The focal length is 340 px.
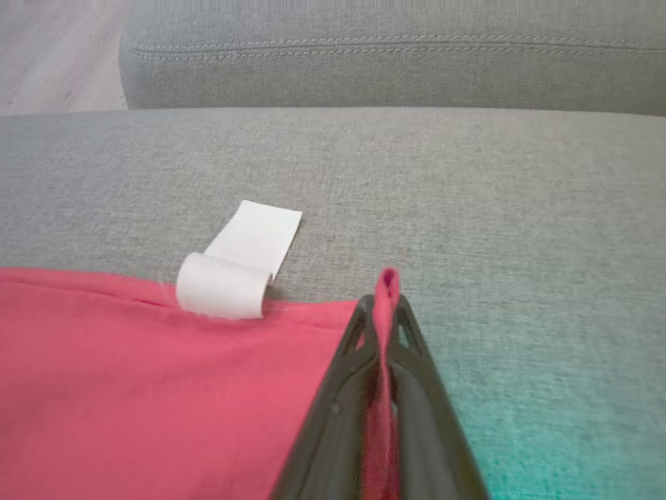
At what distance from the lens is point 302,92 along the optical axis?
299mm

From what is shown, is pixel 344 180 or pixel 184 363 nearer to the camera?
pixel 184 363

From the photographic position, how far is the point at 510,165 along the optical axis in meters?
0.145

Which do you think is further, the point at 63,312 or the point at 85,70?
the point at 85,70

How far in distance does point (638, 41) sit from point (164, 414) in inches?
14.81

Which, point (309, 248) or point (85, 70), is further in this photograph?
point (85, 70)

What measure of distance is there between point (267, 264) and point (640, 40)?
0.328 meters

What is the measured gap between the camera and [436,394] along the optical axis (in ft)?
0.205

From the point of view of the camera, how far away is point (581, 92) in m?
0.256

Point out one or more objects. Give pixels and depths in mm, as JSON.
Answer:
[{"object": "jersey", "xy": [105, 362], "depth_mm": 109}, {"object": "curled label", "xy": [238, 270], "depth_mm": 111}]

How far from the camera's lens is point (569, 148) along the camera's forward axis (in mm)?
150

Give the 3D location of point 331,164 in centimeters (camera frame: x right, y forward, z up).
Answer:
(0.0, 15.9, 3.8)

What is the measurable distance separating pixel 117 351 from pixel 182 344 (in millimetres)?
20

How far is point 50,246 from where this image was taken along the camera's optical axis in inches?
5.94

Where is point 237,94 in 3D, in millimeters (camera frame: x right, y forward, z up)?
(-79, 310, 131)

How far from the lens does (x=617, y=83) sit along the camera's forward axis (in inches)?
9.82

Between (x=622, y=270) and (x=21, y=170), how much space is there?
0.274 metres

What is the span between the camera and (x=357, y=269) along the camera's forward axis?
0.121 meters
